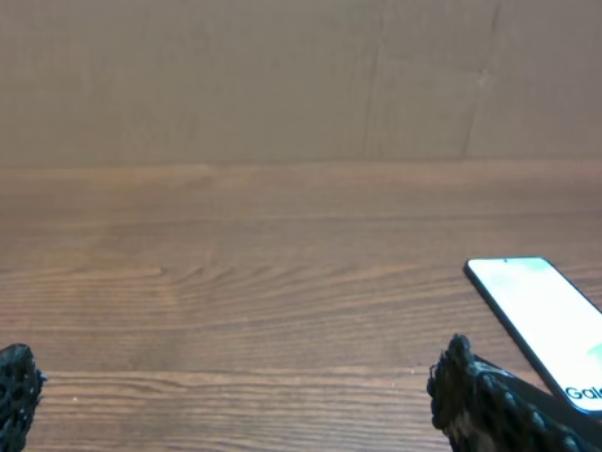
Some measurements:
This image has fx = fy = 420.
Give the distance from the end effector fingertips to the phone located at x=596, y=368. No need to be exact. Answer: The phone located at x=596, y=368 is 31 cm away.
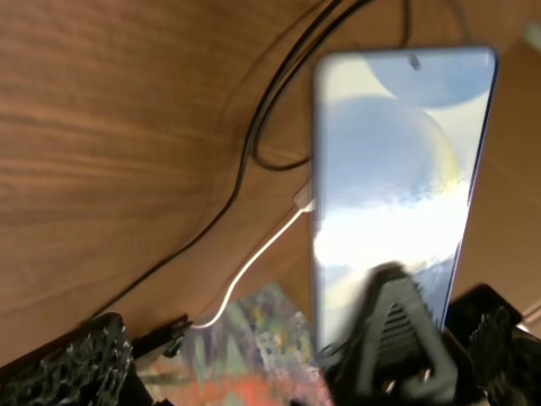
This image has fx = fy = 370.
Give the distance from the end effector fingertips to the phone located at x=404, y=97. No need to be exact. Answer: The phone located at x=404, y=97 is 9 cm away.
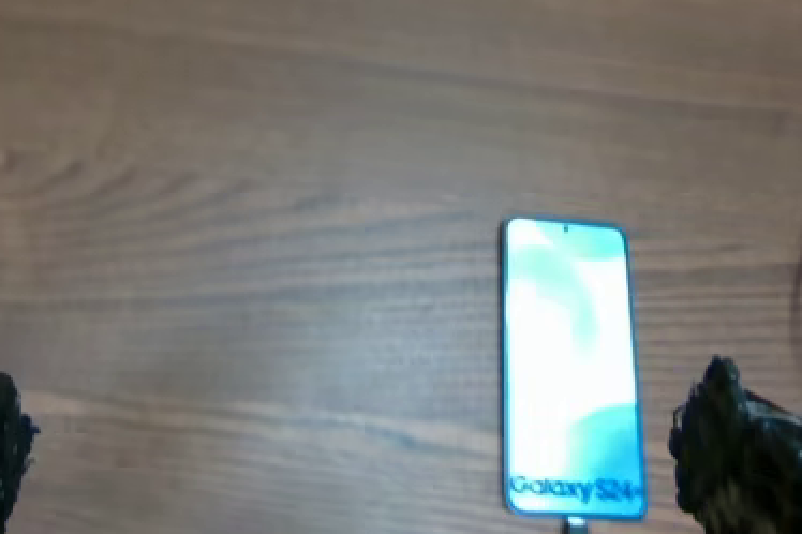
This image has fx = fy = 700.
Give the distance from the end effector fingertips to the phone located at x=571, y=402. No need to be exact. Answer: The phone located at x=571, y=402 is 31 cm away.
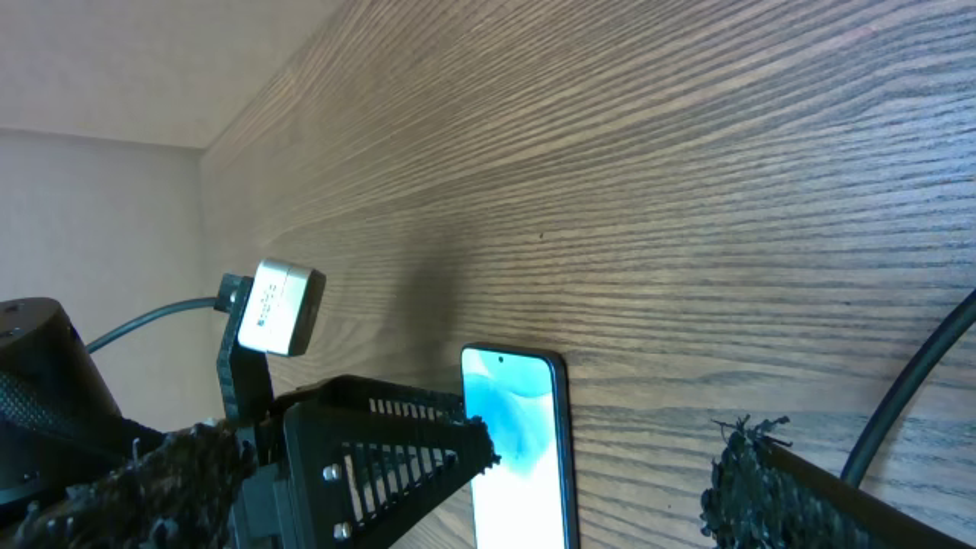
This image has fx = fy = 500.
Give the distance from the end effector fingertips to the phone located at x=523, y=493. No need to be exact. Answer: The phone located at x=523, y=493 is 18 cm away.
